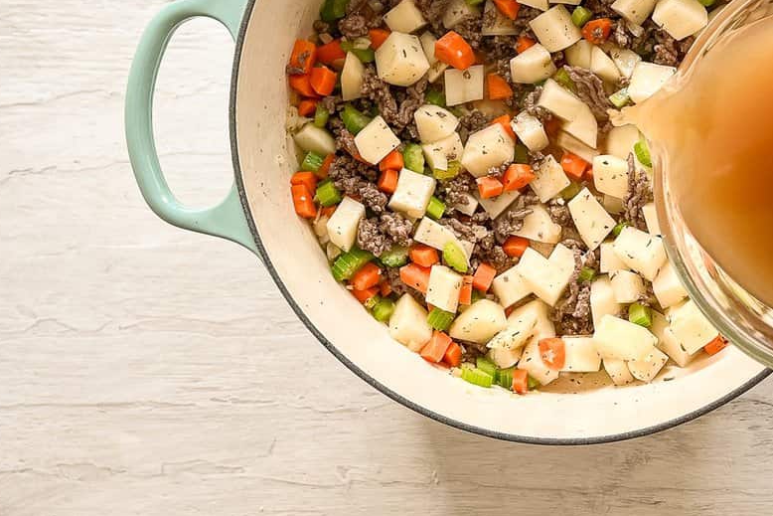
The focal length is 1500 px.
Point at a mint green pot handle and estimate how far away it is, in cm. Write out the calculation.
Position in the image: (142, 115)
Endpoints: (178, 3), (180, 227)
Apparent size = √((180 − 178)² + (227 − 3)²) = 224 px
Actual size ≈ 8.8 cm
Distance from the camera = focal length × actual size ÷ apparent size = 1500 × 8.8 ÷ 224 = 58.9 cm
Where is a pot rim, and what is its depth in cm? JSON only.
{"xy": [238, 63], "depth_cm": 58.7}
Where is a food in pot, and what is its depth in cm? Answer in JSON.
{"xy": [516, 118], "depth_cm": 65.1}
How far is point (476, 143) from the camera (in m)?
0.647
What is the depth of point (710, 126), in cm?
54.2
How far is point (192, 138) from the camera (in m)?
0.664
